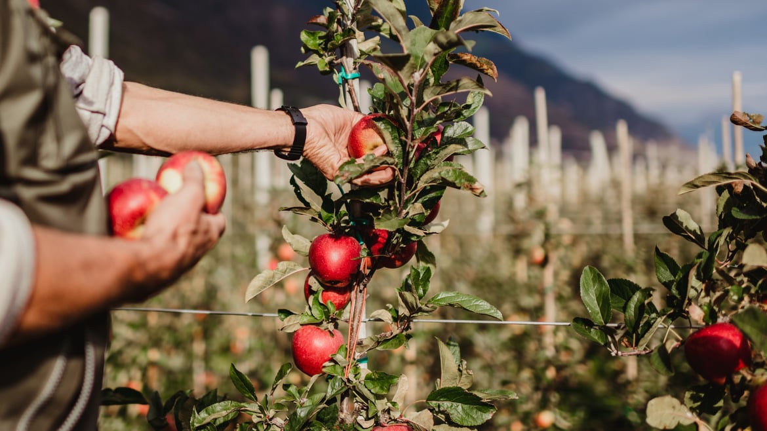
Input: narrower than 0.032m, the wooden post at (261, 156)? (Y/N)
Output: N
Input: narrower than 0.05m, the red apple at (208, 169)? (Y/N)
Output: N
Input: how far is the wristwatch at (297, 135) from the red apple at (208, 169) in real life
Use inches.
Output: Estimated: 10.1in.
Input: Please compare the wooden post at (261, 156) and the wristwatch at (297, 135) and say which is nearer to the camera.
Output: The wristwatch sits closer.
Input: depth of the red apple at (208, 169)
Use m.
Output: Depth: 0.801m.
